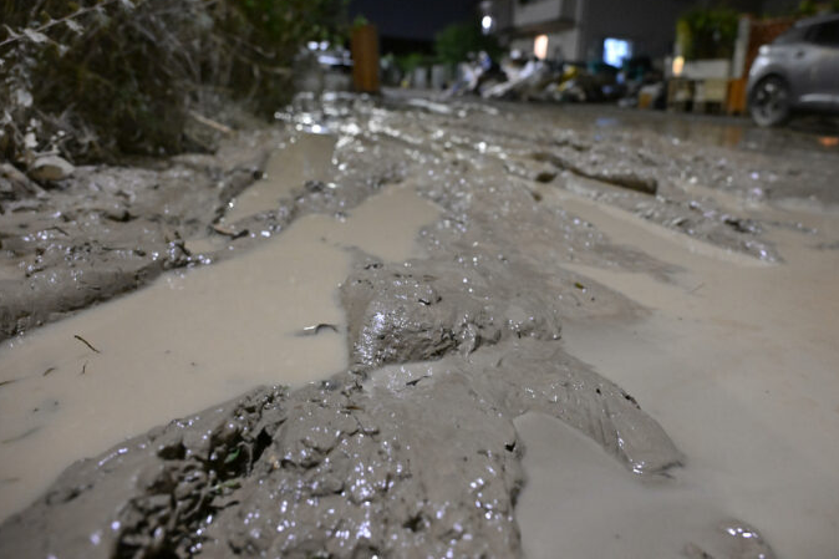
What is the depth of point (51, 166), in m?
3.099
